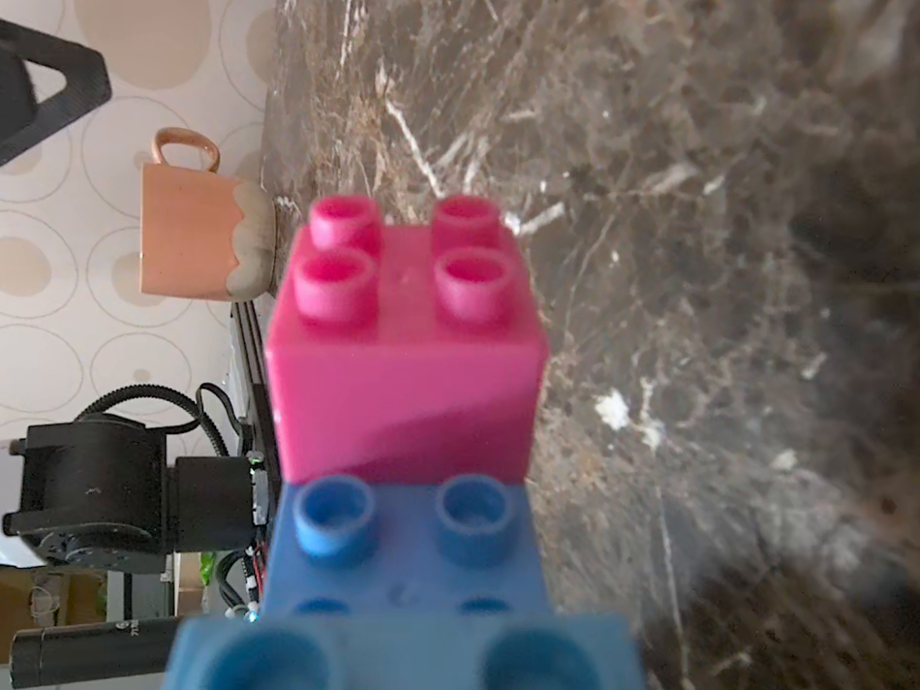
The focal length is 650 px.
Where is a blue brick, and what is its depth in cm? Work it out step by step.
Position in the image: (369, 548)
Opposite edges: (271, 546), (535, 542)
Apparent size = √((535 − 271)² + (546 − 542)²) = 264 px
Actual size ≈ 3.0 cm
Distance from the camera = focal length × actual size / apparent size = 650 × 3.0 / 264 = 7.4 cm
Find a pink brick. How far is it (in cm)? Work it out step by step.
Position in the image: (408, 341)
Opposite edges: (267, 340), (544, 339)
Apparent size = √((544 − 267)² + (340 − 339)²) = 277 px
Actual size ≈ 3.1 cm
Distance from the camera = focal length × actual size / apparent size = 650 × 3.1 / 277 = 7.3 cm
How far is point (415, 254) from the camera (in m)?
0.085
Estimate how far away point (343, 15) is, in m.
0.329
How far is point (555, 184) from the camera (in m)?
0.158
